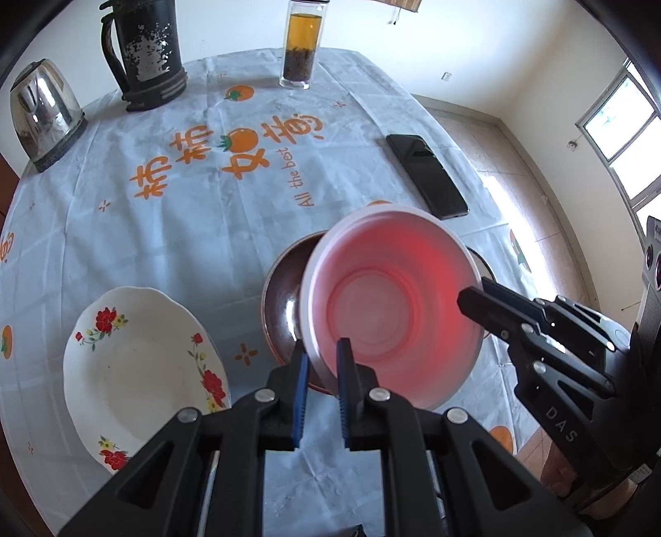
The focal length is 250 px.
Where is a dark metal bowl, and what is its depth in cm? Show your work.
Position in the image: (281, 291)
Edges: (273, 353), (299, 240)
Size in pixels = √((299 - 273)² + (353 - 240)²) = 116 px
Physical size ≈ 8.5 cm
Distance = focal length × physical size / size in pixels = 250 × 8.5 / 116 = 18.3 cm
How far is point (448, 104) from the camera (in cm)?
188.5
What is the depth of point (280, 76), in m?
0.35
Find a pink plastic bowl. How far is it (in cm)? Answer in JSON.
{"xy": [384, 278], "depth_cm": 17.3}
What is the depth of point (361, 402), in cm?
7.6
